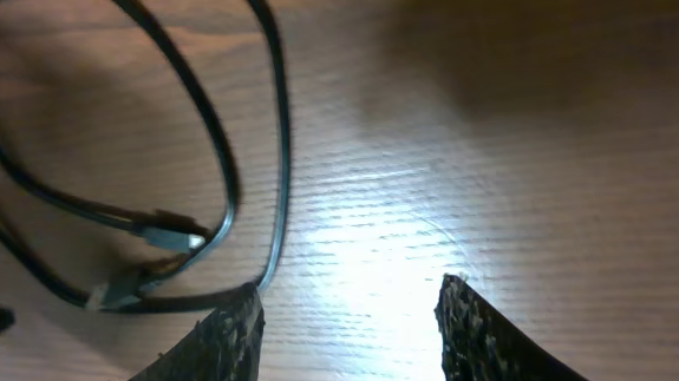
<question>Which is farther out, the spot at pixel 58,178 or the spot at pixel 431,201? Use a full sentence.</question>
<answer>Of the spot at pixel 58,178 and the spot at pixel 431,201, the one with the larger depth is the spot at pixel 58,178.</answer>
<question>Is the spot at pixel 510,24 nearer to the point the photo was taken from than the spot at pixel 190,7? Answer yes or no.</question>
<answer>Yes</answer>
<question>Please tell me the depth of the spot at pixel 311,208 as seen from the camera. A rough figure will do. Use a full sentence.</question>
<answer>The z-distance from the camera to the spot at pixel 311,208 is 157 millimetres.</answer>
